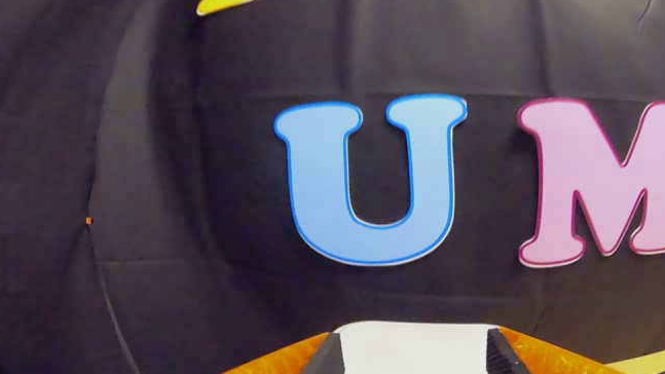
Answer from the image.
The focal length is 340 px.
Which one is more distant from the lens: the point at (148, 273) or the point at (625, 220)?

the point at (148, 273)

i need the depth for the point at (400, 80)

about 50.8 centimeters

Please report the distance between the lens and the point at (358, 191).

about 55.1 centimeters

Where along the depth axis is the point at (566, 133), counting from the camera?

about 41.2 centimeters

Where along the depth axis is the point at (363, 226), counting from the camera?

about 54.8 centimeters

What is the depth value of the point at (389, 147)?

about 52.4 centimeters

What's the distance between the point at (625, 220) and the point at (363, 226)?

about 45.8 centimeters

